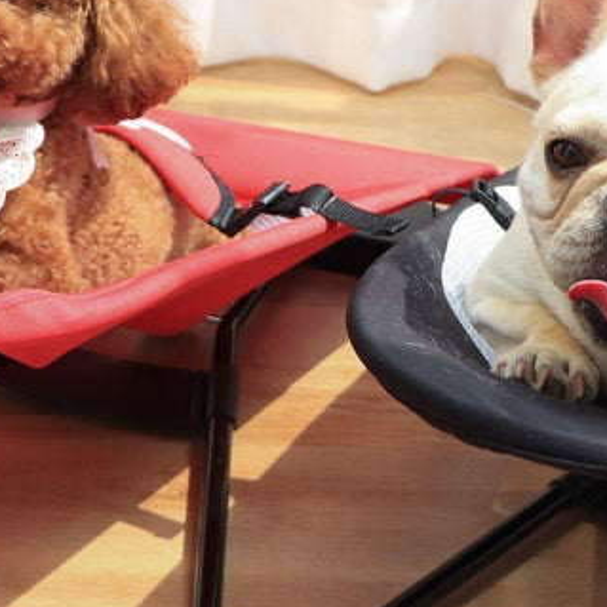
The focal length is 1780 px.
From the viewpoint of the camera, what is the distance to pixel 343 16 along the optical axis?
8.60 feet

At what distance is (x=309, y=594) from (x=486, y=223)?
0.36 meters

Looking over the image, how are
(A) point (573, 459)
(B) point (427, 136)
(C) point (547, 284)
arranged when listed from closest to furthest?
(A) point (573, 459) < (C) point (547, 284) < (B) point (427, 136)

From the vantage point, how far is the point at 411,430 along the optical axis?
178 cm

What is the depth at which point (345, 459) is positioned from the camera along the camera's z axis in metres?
1.72

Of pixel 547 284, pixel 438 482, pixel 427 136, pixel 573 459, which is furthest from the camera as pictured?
pixel 427 136

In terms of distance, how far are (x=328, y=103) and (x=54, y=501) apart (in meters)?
1.10

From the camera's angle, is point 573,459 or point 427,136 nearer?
point 573,459

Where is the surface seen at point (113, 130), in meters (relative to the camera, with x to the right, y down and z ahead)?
(-0.18, -0.17, 1.70)

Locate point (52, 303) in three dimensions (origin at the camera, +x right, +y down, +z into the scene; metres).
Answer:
(-0.19, 0.00, 1.37)

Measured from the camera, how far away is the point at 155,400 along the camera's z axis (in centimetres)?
174

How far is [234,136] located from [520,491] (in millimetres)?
488

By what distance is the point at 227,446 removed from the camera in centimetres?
160

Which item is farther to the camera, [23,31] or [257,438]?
[257,438]

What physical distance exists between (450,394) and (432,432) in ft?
1.91

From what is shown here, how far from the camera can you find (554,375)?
1.28 metres

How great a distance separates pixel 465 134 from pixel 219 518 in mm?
1117

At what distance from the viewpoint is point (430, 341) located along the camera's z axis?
1.31 m

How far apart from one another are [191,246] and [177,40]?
0.28m

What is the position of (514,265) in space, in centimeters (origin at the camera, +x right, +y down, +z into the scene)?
(17, -3, 138)

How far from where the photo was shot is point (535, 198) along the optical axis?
1.28 meters

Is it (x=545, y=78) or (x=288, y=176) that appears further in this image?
(x=288, y=176)

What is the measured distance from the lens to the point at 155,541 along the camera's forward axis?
5.19ft
